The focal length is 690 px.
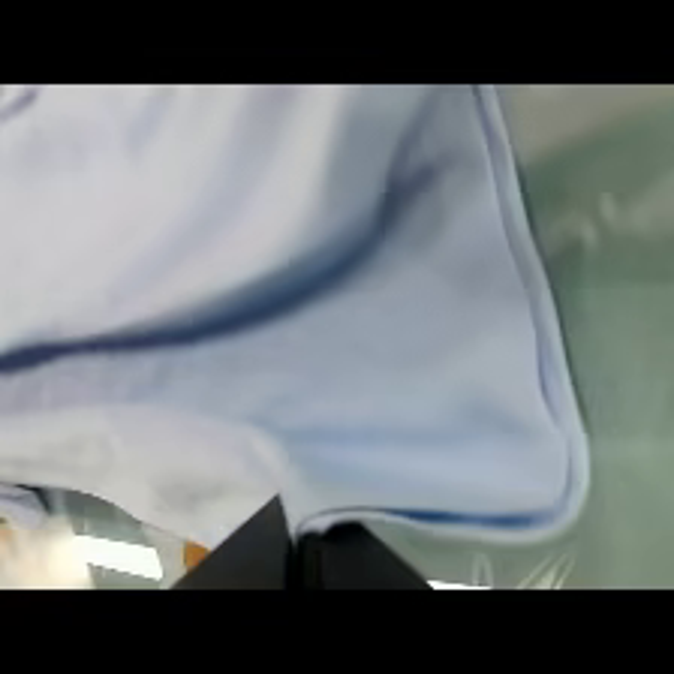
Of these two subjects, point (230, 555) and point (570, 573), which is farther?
point (570, 573)

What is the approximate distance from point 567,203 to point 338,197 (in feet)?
0.235

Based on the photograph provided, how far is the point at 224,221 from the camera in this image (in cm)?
26.3

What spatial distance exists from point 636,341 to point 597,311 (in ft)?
0.043

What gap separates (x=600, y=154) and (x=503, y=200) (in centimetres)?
2.9

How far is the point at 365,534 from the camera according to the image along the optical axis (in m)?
0.159

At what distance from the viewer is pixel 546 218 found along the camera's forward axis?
19.4 centimetres

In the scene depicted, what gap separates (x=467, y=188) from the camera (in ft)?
0.677

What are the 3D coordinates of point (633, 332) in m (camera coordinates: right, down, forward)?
(0.093, -0.011, 0.189)

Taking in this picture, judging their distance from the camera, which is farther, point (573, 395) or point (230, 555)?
point (573, 395)

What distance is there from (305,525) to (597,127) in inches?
4.99

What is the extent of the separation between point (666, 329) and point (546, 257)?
0.037 m

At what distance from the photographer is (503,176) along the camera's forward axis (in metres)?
0.198

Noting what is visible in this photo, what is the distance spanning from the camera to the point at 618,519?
0.211 meters

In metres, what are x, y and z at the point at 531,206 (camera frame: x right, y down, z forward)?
(0.068, -0.048, 0.196)

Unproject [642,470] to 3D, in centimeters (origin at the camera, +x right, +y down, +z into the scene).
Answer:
(10.1, 2.8, 20.0)

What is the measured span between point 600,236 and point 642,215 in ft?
0.038

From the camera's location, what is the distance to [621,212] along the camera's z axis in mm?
181

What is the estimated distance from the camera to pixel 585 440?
209mm

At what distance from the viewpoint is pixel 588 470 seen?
8.35 inches
